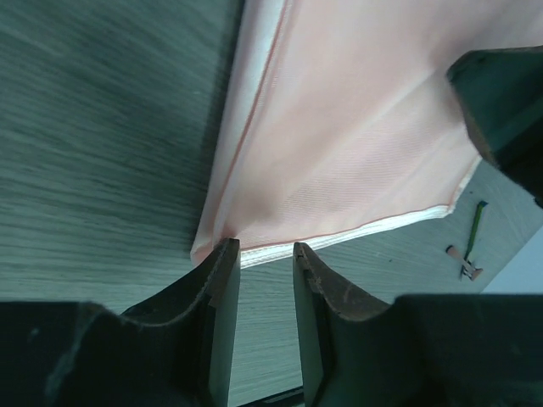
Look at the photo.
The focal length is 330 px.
Comparing how far the point at column 366, row 148 and the point at column 415, row 251 are from the camera, the farther is the point at column 415, row 251.
The point at column 503, row 214 is at a depth of 0.441 metres.
The straight-line distance between the point at column 415, row 251 and the point at column 311, row 322 is 0.272 metres.
The point at column 311, row 322 appears at a camera distance of 0.082 metres.
By my estimate, the point at column 8, row 115 is 0.082 metres from the camera.
The point at column 120, row 249 appears at a camera distance of 0.125 metres.
The point at column 229, row 62 is at a depth of 0.107 metres.
